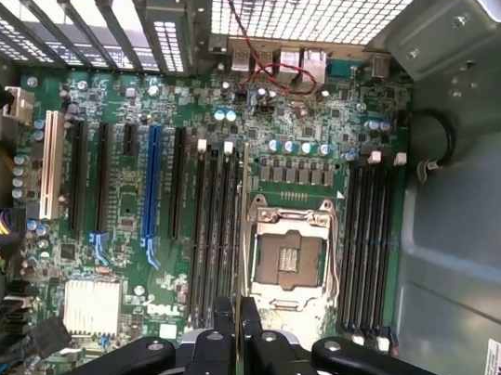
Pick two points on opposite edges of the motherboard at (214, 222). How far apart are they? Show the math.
True size ≈ 30.5 cm
Endpoints: (25, 228), (400, 217)
Size in the image = √((400 - 25)² + (228 - 217)²) = 375 px
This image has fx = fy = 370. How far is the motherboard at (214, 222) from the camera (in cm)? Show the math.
Distance = focal length × true size / size in the image = 370 × 30.5 / 375 = 30.1 cm
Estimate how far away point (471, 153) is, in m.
0.229
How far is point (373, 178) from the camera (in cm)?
29.8
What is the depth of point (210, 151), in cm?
29.5
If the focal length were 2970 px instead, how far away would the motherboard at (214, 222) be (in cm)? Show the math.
Distance = focal length × true size / size in the image = 2970 × 30.5 / 375 = 241.6 cm
